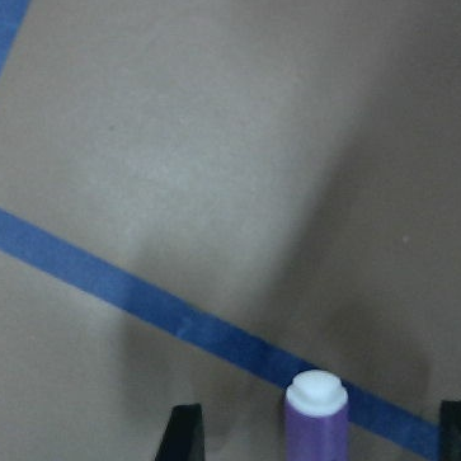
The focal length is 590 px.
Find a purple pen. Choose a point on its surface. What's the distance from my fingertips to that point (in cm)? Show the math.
Where the fingertips would meet: pixel (319, 431), depth ≈ 16.0 cm
Purple pen: pixel (316, 420), depth ≈ 14.6 cm
Ahead = object depth - fingertip depth = 14.6 - 16.0 = -1.4 cm
Right of the fingertips ≈ -0.2 cm
Down from the fingertips ≈ -0.8 cm
Straight-line distance = √(ahead² + right² + down²) = √((-1.4)² + (-0.2)² + (-0.8)²) = 1.6 cm
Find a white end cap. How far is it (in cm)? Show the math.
Pixel: (316, 395)
Edges: (286, 393), (346, 393)
Size in pixels = 346 - 286 = 60 px
True size ≈ 1.5 cm
Distance from the camera = focal length × true size / size in pixels = 590 × 1.5 / 60 = 14.8 cm
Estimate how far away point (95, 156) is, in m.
0.14
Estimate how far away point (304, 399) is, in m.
0.15
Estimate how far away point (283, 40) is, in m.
0.14
